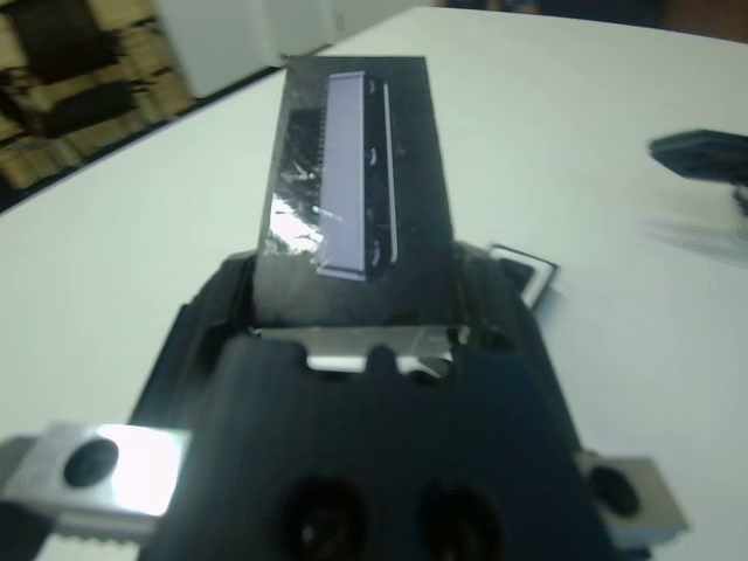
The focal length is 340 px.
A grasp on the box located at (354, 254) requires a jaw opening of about 5cm.
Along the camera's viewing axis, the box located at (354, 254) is 9cm out.
